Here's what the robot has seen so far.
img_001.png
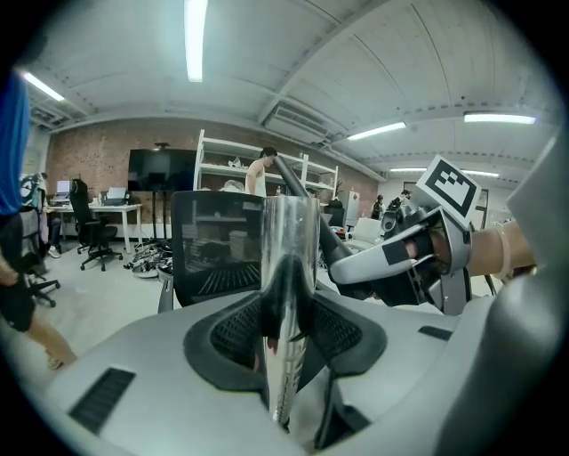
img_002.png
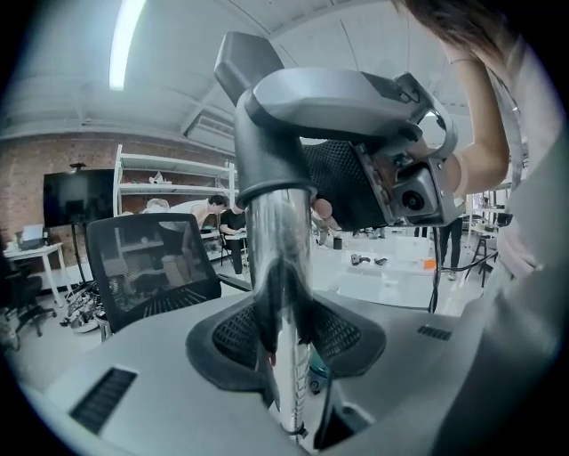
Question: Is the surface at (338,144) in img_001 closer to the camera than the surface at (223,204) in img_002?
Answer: No.

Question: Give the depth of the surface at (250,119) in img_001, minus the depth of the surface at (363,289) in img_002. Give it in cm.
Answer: 142 cm.

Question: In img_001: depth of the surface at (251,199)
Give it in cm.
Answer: 69 cm.

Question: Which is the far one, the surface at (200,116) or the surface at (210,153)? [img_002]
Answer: The surface at (210,153).

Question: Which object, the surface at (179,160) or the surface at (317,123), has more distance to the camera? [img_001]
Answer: The surface at (317,123).

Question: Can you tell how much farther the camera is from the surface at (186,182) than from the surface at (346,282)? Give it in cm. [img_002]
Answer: 105 cm.

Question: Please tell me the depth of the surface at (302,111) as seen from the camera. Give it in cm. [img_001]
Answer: 233 cm.

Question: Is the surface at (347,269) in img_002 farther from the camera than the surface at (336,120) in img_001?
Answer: No.

